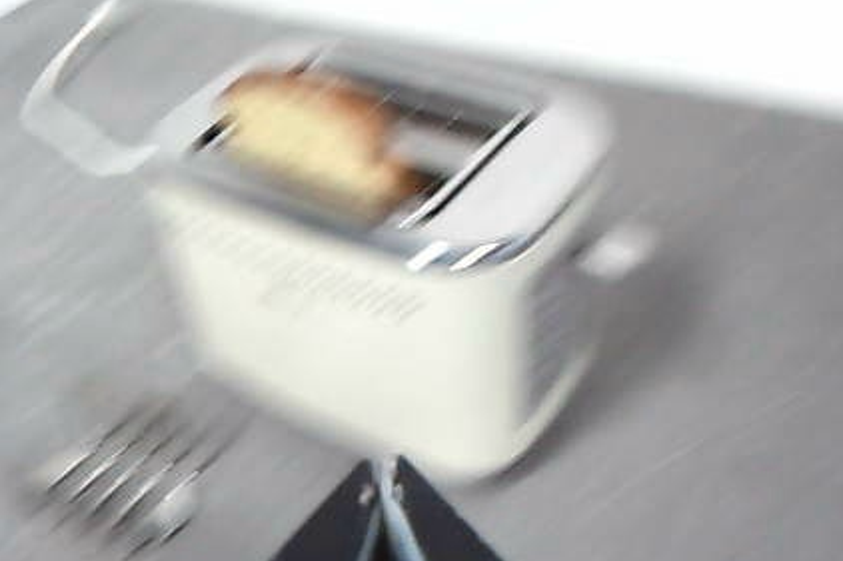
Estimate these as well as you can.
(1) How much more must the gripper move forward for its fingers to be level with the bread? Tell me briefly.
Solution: Around 36.9 centimetres forward.
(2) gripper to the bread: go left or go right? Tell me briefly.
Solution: From what I can see, left.
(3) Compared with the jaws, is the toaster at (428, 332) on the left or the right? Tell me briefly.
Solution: Right for the toaster.
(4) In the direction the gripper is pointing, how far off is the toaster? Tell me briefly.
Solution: Still 30.6 centimetres.
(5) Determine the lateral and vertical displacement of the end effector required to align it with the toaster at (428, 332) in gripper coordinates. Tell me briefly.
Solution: It's 2.2 centimetres right and 10.0 centimetres down.
